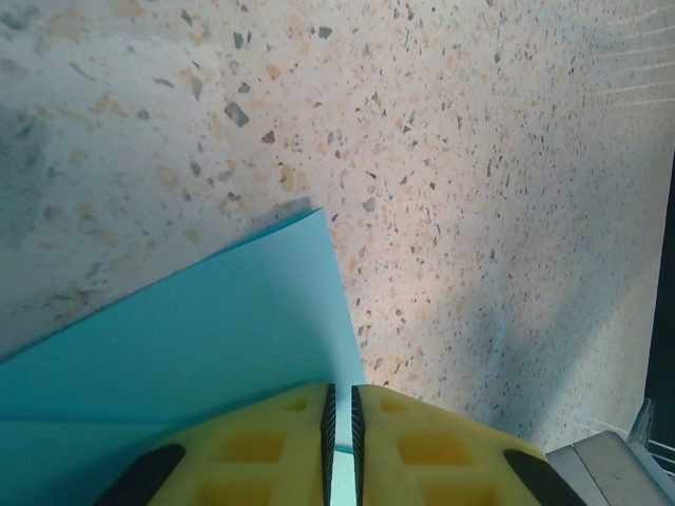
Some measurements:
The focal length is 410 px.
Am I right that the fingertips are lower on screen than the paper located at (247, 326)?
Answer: yes
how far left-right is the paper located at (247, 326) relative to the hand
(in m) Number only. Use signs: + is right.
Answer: -0.018
